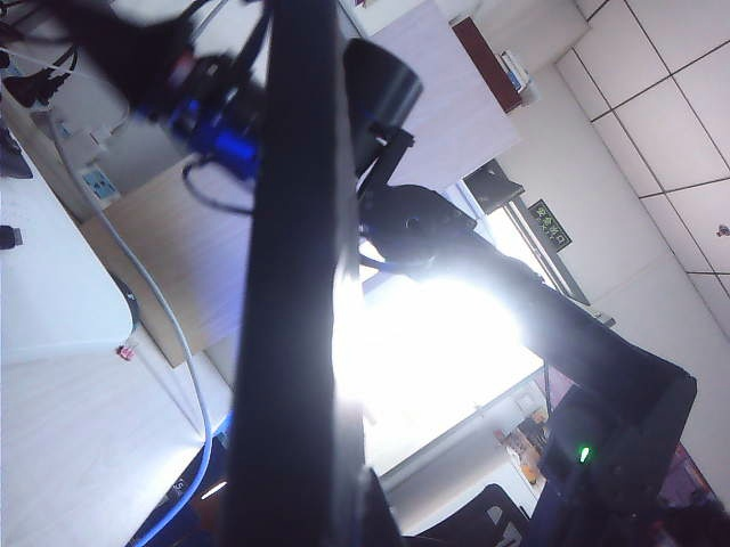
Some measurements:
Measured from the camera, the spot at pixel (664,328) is 338.4 cm away.
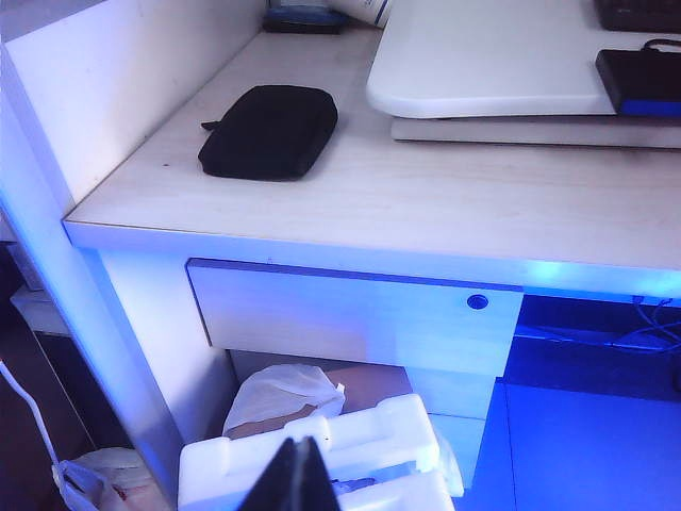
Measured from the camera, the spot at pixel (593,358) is 112.7 cm away.
